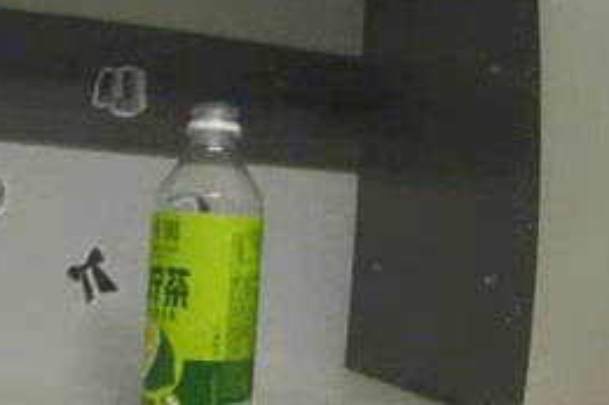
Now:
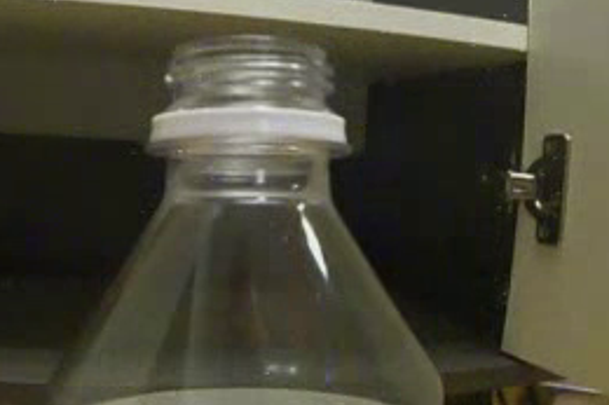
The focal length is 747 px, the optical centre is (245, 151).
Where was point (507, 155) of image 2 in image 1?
out of view
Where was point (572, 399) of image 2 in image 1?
out of view
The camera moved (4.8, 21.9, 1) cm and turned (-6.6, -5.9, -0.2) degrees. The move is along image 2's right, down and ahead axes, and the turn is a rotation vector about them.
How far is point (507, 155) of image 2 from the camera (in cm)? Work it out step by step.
In image 1: out of view, so can't triangulate
Estimated depth ≈ 39.9 cm
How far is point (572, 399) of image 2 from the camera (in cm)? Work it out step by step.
In image 1: out of view, so can't triangulate
Estimated depth ≈ 42.2 cm
